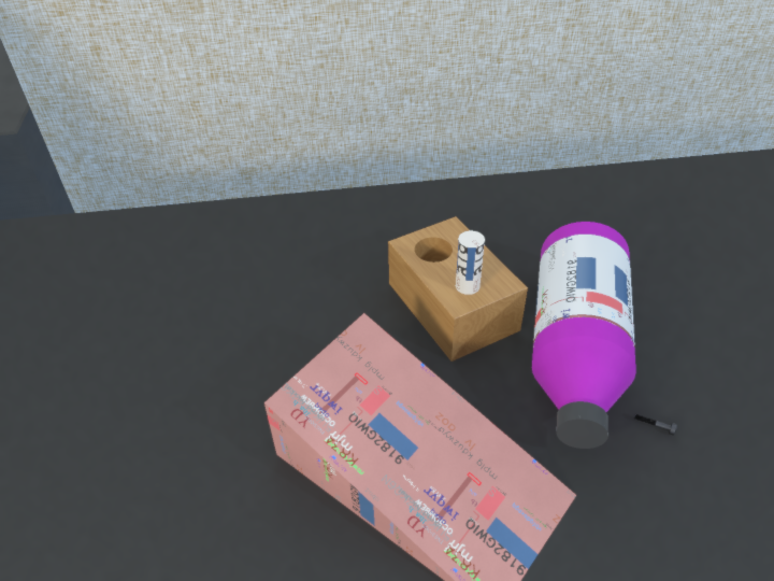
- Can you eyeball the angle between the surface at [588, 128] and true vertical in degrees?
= 0
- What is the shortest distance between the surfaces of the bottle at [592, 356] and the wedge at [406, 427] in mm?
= 20
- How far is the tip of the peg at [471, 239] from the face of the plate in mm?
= 43
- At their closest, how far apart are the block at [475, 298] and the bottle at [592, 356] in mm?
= 8
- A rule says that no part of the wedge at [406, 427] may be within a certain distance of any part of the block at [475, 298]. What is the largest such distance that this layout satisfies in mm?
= 41
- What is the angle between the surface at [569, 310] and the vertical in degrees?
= 64
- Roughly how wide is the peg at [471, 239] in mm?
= 17
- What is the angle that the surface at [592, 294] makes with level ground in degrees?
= 1
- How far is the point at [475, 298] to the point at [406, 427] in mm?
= 110
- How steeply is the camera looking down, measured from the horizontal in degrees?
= 44
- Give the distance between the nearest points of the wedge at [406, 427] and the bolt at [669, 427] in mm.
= 71
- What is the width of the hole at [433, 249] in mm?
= 29
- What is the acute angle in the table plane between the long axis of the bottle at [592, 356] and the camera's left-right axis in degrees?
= 78
